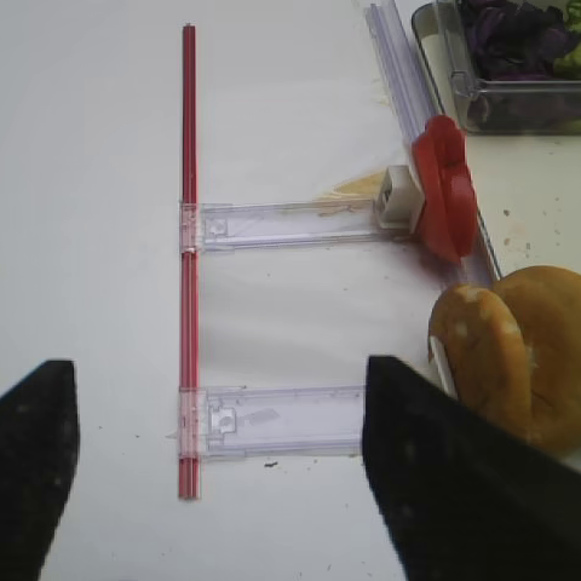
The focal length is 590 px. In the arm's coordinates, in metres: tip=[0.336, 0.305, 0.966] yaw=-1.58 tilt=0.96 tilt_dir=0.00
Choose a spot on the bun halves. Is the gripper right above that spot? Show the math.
Bun halves: pixel (524, 357)
Spot straight below the gripper: (225, 554)
Gap right in the image ≈ 0.125 m
Gap up in the image ≈ 0.059 m
Image right, in the arm's axes = (cos(yaw), sin(yaw)) = (cos(-1.58), sin(-1.58)) = (-0.009, -1.000)
Image up, in the arm's axes = (-sin(yaw), cos(yaw)) = (1.000, -0.009)
Move = gap right × image right + gap up × image up = 0.125 × (-0.009, -1.000) + 0.059 × (1.000, -0.009) = (0.058, -0.126) m
Target = tip + move = (0.336, 0.305) + (0.058, -0.126) = (0.394, 0.179) m
Distance to move = √(0.058² + (-0.126)²) = 0.139 m
Lined up (within 0.02 m)? 0.139 ≥ 0.02, so no
